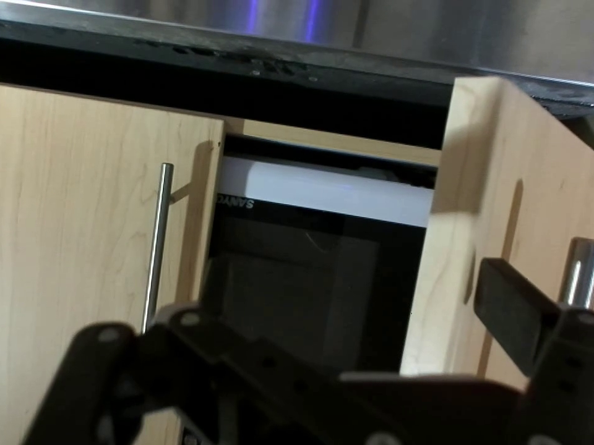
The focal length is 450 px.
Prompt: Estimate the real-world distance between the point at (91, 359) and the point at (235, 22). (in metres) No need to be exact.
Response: 0.31

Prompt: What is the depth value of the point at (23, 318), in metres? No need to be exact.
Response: 0.46

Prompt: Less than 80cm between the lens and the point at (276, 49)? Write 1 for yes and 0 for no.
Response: 1

